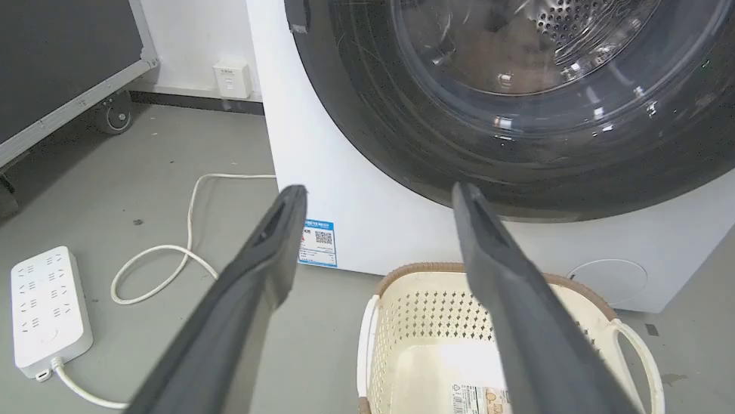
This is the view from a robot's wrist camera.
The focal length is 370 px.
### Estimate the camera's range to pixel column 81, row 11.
82.7 cm

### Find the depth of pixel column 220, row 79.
107.8 cm

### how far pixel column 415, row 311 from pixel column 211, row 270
37.6 cm

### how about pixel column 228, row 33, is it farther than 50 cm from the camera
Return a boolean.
true

